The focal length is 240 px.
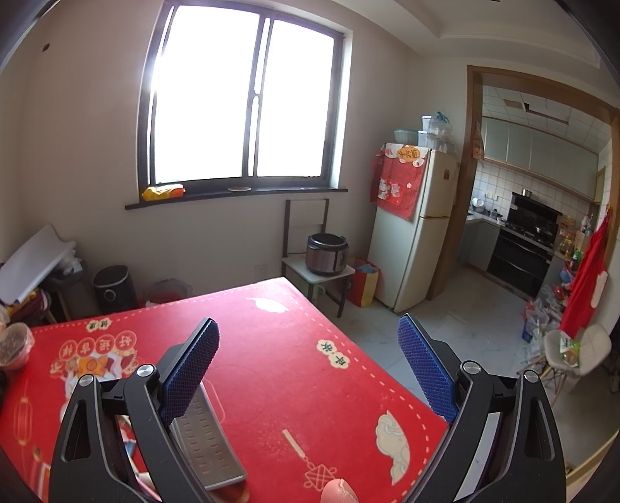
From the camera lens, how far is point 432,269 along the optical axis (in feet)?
6.395

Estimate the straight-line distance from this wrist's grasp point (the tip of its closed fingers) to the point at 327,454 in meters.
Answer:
0.385

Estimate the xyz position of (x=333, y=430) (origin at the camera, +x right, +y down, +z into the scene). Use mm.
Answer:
(55, 341, 377)

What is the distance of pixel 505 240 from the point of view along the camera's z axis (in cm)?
233.1

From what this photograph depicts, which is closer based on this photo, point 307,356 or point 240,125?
point 307,356

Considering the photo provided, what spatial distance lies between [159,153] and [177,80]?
468mm

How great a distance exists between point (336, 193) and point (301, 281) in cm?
72.8

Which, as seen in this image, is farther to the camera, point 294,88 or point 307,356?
point 294,88

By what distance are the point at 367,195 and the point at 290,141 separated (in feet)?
2.707

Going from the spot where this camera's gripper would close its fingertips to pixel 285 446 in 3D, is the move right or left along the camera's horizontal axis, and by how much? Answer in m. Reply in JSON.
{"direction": "left", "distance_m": 0.039}

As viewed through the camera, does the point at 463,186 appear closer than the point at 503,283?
Yes

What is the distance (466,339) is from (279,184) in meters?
1.950

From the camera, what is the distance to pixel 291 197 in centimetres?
160.6

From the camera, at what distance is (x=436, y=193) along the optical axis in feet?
4.941

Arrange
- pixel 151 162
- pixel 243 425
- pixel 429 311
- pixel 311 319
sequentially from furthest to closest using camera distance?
pixel 429 311 > pixel 151 162 > pixel 311 319 > pixel 243 425

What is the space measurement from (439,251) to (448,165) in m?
0.772

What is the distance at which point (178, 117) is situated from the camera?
42.94 inches

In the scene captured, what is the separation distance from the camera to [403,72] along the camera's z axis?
64.65 inches

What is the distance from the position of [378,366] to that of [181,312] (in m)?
0.583

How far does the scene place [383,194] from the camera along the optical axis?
1804 mm

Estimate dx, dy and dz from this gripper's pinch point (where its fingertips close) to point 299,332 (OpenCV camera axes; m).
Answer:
(-0.018, 0.172, 0.514)

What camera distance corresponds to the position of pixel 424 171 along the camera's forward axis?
1452 millimetres

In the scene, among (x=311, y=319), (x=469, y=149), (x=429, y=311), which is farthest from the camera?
(x=429, y=311)

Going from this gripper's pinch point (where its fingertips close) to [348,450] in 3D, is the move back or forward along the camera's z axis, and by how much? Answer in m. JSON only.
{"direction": "forward", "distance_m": 0.206}

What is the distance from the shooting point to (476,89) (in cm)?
127.8

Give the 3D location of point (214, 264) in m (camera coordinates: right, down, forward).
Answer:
(-0.589, 0.045, 1.463)

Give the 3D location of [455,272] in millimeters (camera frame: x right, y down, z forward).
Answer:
(1981, 199, 2724)
